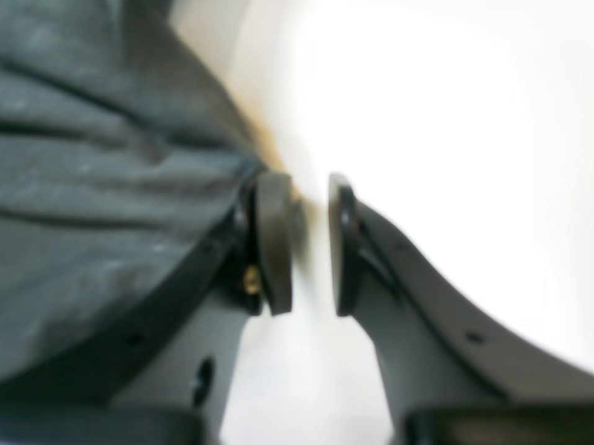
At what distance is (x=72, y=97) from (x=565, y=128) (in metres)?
0.175

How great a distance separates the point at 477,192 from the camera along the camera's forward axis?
0.123 meters

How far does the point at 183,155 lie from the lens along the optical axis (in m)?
0.120

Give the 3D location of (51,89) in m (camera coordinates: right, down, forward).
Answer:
(-0.085, -0.046, 0.119)

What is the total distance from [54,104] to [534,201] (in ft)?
0.574

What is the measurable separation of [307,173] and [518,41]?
0.088 meters

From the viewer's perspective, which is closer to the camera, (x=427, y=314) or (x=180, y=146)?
(x=427, y=314)

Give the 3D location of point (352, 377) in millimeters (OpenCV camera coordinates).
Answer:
(22, 61, 133)

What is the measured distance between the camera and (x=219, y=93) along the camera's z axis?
11.9 centimetres

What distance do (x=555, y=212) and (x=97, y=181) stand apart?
0.549ft

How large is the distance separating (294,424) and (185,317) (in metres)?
0.098

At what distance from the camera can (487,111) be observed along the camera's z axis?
0.120 meters

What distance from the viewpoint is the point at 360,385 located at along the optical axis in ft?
0.437

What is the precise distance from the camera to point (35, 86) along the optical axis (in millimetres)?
119

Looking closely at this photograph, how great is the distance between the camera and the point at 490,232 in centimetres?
12.5

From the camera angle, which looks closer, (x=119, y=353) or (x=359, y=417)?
(x=119, y=353)

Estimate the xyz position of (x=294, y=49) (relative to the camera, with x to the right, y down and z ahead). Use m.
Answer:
(-0.001, -0.062, 0.121)

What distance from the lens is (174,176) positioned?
12.0 cm

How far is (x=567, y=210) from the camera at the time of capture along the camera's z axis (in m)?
0.123

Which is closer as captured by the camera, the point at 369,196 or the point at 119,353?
the point at 119,353

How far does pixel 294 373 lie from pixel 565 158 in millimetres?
130
